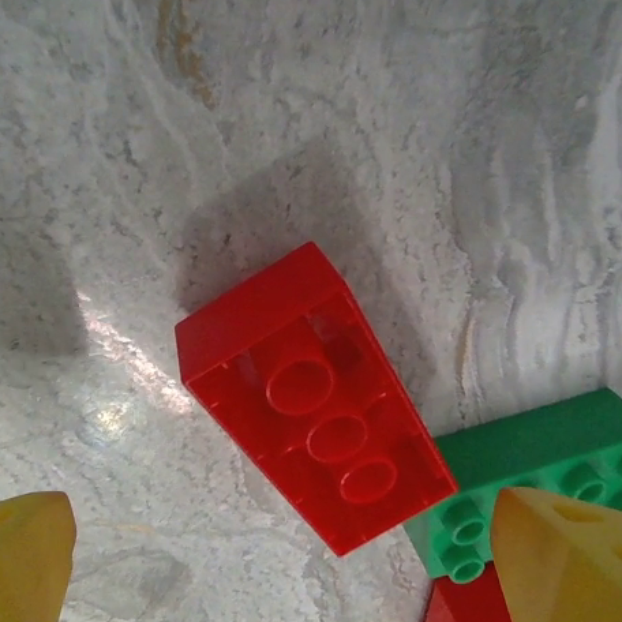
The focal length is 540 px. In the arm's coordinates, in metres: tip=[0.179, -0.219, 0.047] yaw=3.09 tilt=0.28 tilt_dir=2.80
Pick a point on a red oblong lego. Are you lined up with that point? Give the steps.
Red oblong lego: at (313, 397)
Where the gripper would land: (263, 470)
Offset right in the picture ≈ 0.010 m
Offset up in the picture ≈ 0.015 m
Picture right, in the arm's axes = (cos(yaw), sin(yaw)) = (cos(3.09), sin(3.09)) = (-0.999, 0.052)
Picture up, in the arm's axes = (-sin(yaw), cos(yaw)) = (-0.052, -0.999)
Move = offset right · picture right + offset up · picture up = 0.010 · (-0.999, 0.052) + 0.015 · (-0.052, -0.999) = (-0.011, -0.014) m
Target = tip + move = (0.179, -0.219) + (-0.011, -0.014) = (0.168, -0.233) m
Length of the move = √((-0.011)² + (-0.014)²) = 0.018 m
Lined up (within 0.02 m)? 0.018 < 0.02, so yes
